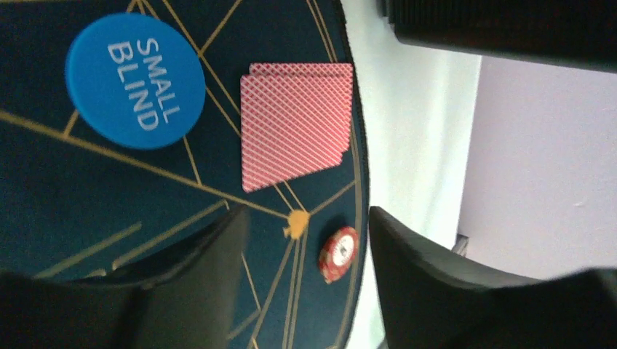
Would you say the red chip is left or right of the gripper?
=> right
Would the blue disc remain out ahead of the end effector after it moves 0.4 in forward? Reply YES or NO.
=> YES
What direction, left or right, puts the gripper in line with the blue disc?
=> left
